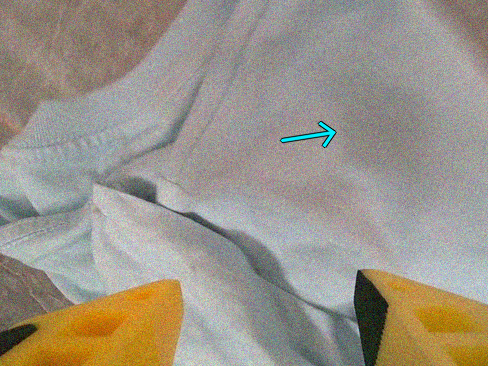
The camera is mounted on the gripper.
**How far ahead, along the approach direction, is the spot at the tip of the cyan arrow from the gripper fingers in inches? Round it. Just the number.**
3

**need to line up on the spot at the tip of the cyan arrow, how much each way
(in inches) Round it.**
1 right / 1 up

